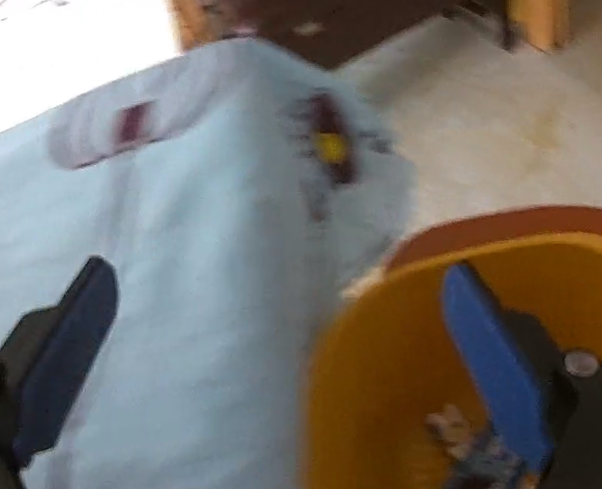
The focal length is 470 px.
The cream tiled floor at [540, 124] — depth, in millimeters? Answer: Its depth is about 1088 millimeters.
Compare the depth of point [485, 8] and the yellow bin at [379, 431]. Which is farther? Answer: Point [485, 8] is deeper.
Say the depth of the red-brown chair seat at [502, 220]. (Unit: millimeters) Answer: That's 526 millimeters.
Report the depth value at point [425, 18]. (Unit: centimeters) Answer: Roughly 103.4 centimeters.
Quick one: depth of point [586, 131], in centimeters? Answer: Around 102.4 centimeters.
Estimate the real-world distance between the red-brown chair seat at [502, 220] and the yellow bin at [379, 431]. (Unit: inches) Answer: Around 11.4 inches.
